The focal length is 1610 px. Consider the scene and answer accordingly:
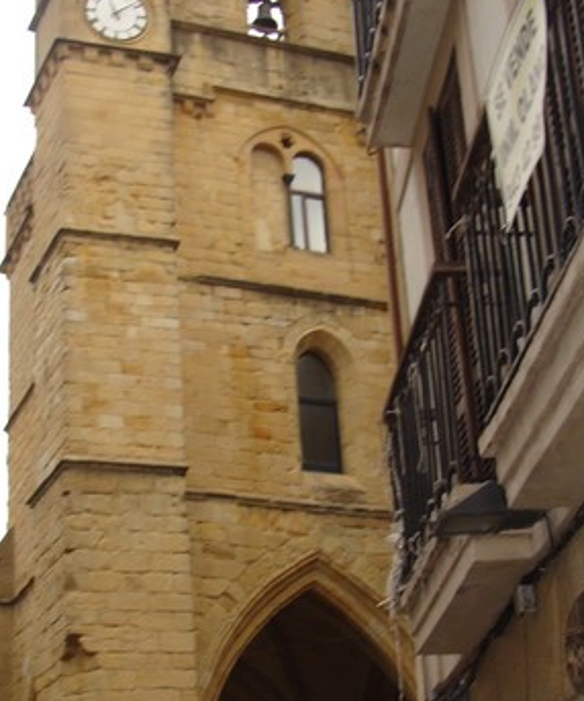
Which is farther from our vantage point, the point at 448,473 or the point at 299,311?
the point at 299,311

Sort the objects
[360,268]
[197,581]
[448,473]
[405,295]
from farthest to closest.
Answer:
[360,268]
[197,581]
[405,295]
[448,473]

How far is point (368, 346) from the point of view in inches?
863

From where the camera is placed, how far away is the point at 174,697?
57.5 ft

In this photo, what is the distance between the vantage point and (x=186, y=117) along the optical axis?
2260 cm

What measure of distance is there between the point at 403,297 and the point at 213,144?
41.6 ft

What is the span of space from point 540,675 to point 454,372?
1841 mm

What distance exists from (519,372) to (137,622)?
13305mm

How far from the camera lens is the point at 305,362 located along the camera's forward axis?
21858mm

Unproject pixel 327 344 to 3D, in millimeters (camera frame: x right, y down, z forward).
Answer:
(487, -83, 21872)

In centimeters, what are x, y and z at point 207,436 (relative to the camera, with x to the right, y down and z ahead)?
(-107, 108, 2027)

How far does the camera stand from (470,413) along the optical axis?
670 centimetres

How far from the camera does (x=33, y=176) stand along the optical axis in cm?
2218

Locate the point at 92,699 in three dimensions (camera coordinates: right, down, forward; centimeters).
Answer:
(-213, 374, 1722)

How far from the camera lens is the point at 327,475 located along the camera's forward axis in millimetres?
20883

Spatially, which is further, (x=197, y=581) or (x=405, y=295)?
(x=197, y=581)

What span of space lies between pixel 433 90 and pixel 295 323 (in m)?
13.2

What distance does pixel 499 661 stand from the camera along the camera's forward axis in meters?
7.12

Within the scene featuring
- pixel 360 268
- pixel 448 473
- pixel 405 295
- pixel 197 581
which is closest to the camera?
pixel 448 473

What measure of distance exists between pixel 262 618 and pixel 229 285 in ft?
15.0

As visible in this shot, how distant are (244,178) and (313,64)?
2.58 meters

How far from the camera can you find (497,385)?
6013 mm

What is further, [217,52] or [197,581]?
[217,52]
